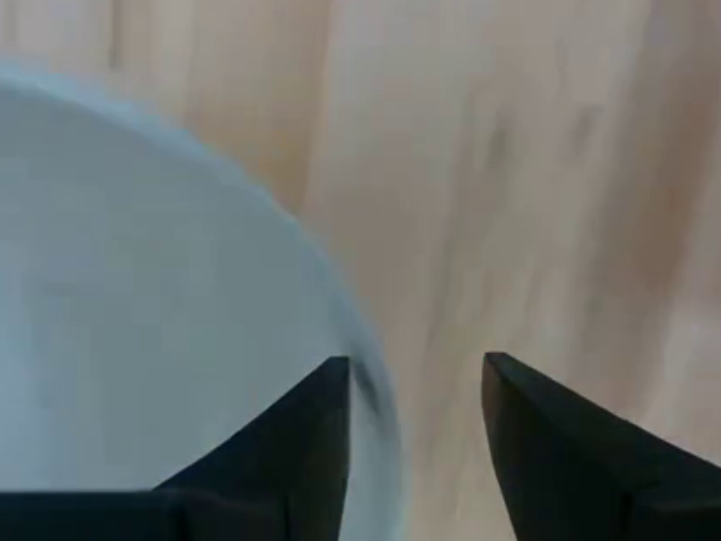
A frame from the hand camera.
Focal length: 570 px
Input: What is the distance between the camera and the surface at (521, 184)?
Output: The surface at (521, 184) sits about 0.171 meters away.
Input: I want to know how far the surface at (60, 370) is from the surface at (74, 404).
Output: I get 0.010 meters.
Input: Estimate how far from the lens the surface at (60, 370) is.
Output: 0.155 meters, roughly.
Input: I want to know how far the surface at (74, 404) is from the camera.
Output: The depth is 0.157 meters.
